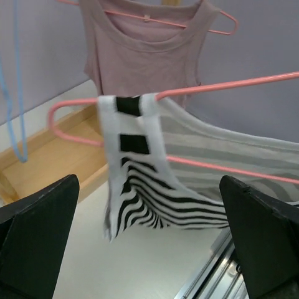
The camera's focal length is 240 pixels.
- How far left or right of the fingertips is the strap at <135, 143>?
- left: 0.014 m
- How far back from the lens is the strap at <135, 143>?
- approx. 0.199 m
